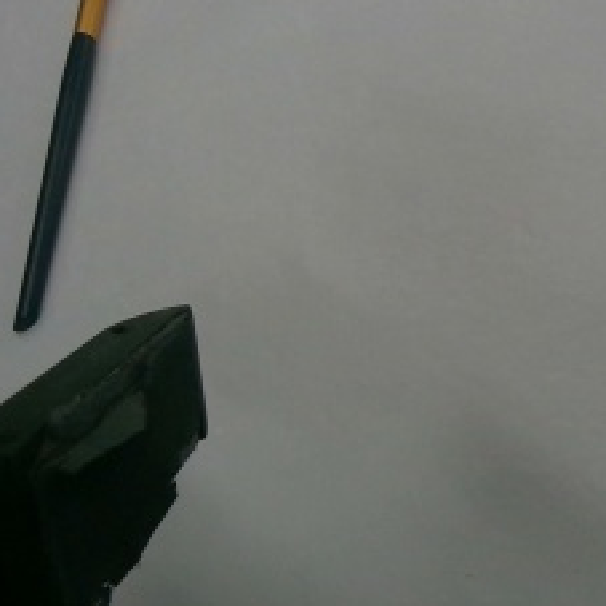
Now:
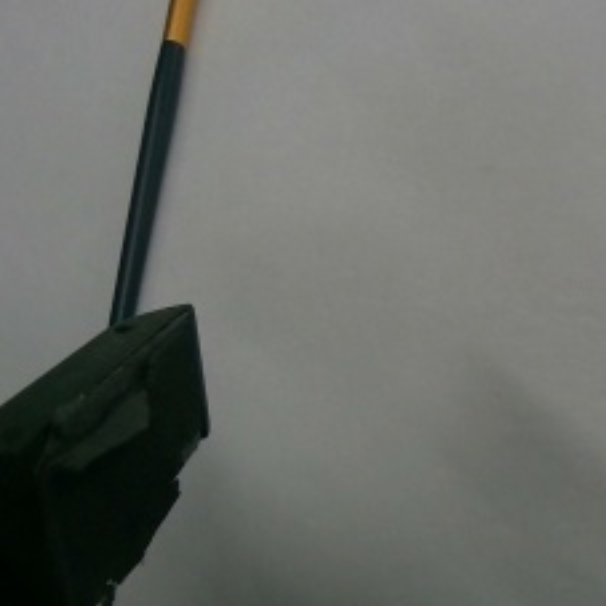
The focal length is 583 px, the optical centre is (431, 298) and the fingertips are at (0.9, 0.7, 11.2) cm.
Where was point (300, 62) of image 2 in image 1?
[204, 47]
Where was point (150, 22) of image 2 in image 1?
[62, 21]
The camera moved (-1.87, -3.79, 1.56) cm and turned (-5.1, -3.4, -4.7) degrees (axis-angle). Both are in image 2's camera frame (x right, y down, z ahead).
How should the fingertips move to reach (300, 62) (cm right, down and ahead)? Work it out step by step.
Same point in image 1: (204, 47)
Lens distortion: small
With the camera's turn undone = (204, 47) rotated by (5.1, 3.4, 4.7) degrees = (258, -28)
Disparity in y = -28 - 62 = -90 px
Pixels from centre = -28 - 298 = -326 px
Depth = (focal length * move down - pixels from centre * move ahead) / disparity = (583 * (-3.79) - (-326) * 1.56) / (-90) = (-2209.57 - (-508.56)) / (-90) = -1701.01 / (-90) = 18.9 cm
Right of the camera = (x - centre x) * depth / focal length = (300 - 431) * 18.9 / 583 = -4.2 cm
Down from the camera = (y - centre y) * depth / focal length = (62 - 298) * 18.9 / 583 = -7.7 cm
From the fingertips = (right, down, depth) - fingertips = (-4.2, -7.7, 18.9) - (0.9, 0.7, 11.2) = (-5.1, -8.4, 7.7) cm
If I closed now, would that point be between the fingertips? no
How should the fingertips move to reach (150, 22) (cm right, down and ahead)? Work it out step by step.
Same point in image 1: (62, 21)
Lens distortion: small
With the camera's turn undone = (62, 21) rotated by (5.1, 3.4, 4.7) degrees = (118, -63)
Disparity in y = -63 - 22 = -85 px
Pixels from centre = -63 - 298 = -361 px
Depth = (focal length * move down - pixels from centre * move ahead) / disparity = (583 * (-3.79) - (-361) * 1.56) / (-85) = (-2209.57 - (-563.16)) / (-85) = -1646.41 / (-85) = 19.4 cm
Right of the camera = (x - centre x) * depth / focal length = (150 - 431) * 19.4 / 583 = -9.4 cm
Down from the camera = (y - centre y) * depth / focal length = (22 - 298) * 19.4 / 583 = -9.2 cm
From the fingertips = (right, down, depth) - fingertips = (-9.4, -9.2, 19.4) - (0.9, 0.7, 11.2) = (-10.3, -9.9, 8.2) cm
If I closed now, would that point be between the fingertips? no
